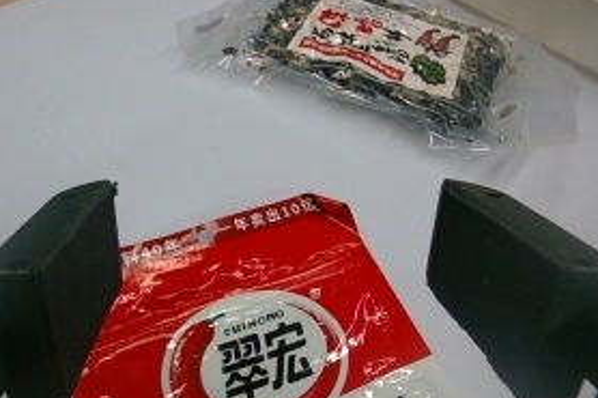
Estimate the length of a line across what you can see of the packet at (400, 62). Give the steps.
Real size ≈ 27.1 cm
Edges: (229, 1), (576, 125)
Size in the image = √((576 − 229)² + (125 − 1)²) = 368 px
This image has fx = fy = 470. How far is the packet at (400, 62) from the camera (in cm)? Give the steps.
Distance = focal length × real size ÷ size in the image = 470 × 27.1 ÷ 368 = 34.6 cm
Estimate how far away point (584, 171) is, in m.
0.31
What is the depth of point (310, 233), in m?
0.25
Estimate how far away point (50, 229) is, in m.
0.08
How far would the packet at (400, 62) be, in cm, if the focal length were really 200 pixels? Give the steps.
Distance = focal length × real size ÷ size in the image = 200 × 27.1 ÷ 368 = 14.7 cm
